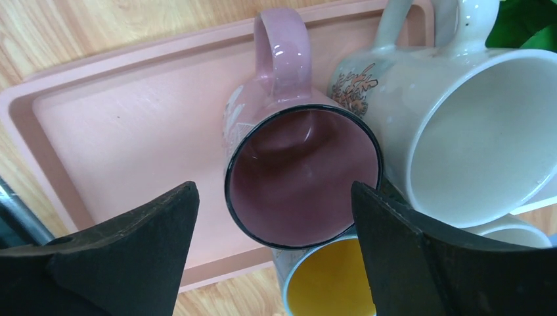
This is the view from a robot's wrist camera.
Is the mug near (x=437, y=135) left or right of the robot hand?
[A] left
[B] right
B

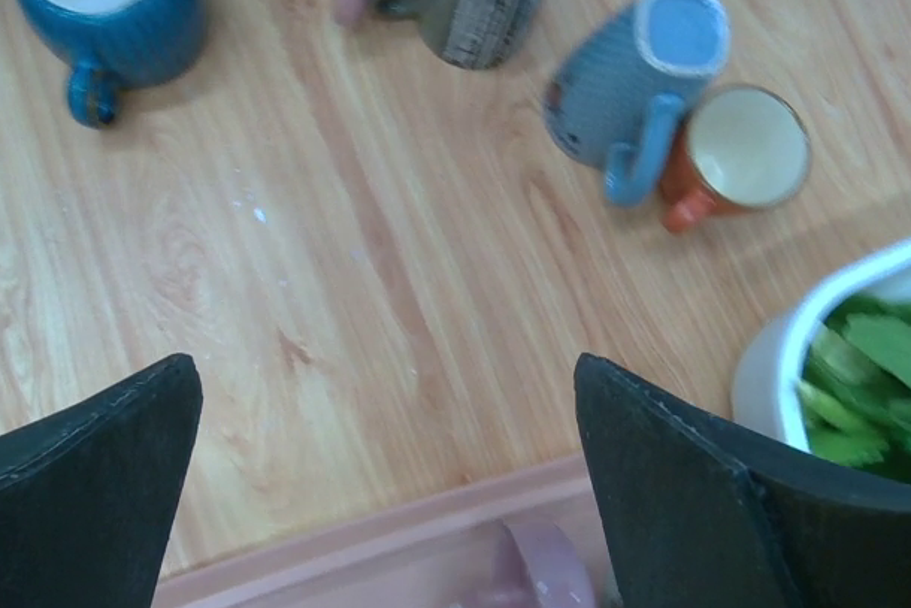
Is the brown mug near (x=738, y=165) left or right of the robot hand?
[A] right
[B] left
A

